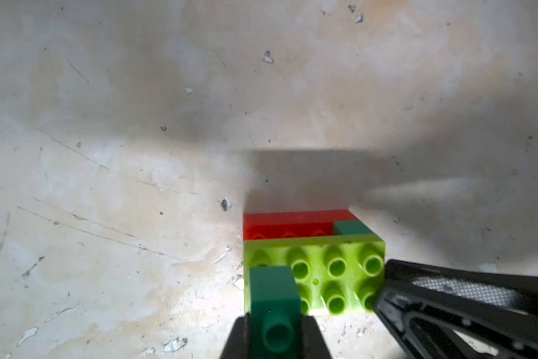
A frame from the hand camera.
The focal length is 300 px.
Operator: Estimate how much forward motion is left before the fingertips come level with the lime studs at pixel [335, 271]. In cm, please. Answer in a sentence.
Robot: It's 3.5 cm.
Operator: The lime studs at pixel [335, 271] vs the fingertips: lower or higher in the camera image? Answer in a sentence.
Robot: In the camera image, the lime studs at pixel [335, 271] appears higher than the fingertips.
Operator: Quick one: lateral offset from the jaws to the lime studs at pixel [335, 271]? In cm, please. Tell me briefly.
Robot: Approximately 2.4 cm right.
